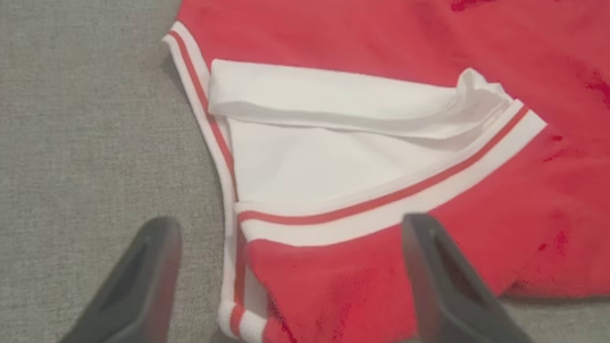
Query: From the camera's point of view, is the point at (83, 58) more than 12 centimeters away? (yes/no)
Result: Yes.
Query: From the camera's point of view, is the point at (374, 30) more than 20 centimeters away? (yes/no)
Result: Yes.
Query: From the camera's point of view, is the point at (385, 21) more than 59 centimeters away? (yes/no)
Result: No.
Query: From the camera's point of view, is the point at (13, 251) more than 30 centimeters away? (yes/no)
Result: No.
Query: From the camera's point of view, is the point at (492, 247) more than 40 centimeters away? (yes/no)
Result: No.
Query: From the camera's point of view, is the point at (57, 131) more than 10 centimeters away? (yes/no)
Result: Yes.
